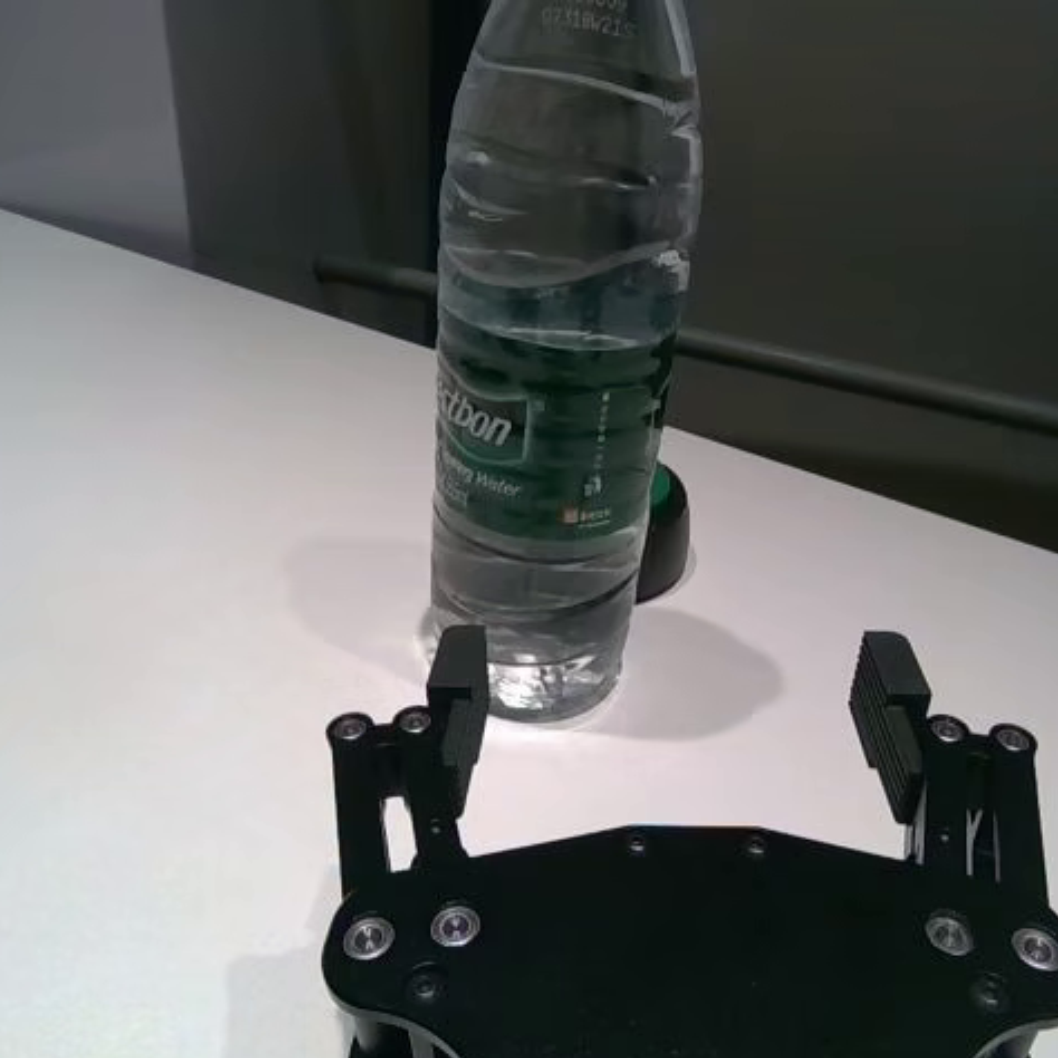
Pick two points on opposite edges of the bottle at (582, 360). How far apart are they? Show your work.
Physical size ≈ 5.7 cm
Edge pixels: (441, 357), (671, 362)
Size in pixels = √((671 - 441)² + (362 - 357)²) = 230 px
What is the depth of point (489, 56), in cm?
18.6
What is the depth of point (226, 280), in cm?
62.6
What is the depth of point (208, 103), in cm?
56.1
